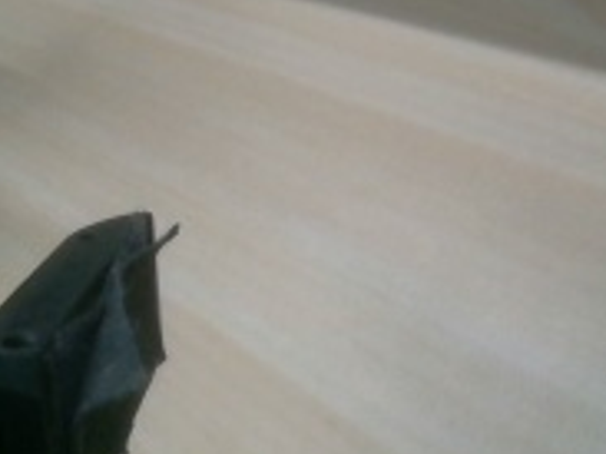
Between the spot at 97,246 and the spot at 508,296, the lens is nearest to the spot at 97,246.
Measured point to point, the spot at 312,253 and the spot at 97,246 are 4.4 in apart.
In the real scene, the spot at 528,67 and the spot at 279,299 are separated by 3.9 in, point to point.
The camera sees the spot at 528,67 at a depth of 8.1 in.
